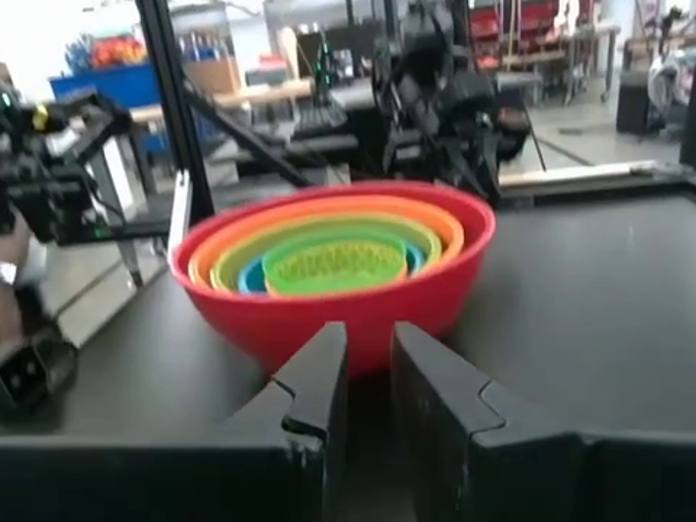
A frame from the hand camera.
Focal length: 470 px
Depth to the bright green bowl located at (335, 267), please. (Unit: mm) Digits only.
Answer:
469
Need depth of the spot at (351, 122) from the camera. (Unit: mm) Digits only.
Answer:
1833
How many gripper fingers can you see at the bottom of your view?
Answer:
There are two gripper fingers.
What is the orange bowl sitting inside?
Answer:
The orange bowl is sitting inside the red bowl.
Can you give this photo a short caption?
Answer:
Colourful nested bowls on a dark tabletop
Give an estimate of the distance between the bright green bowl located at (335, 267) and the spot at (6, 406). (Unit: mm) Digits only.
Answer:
329
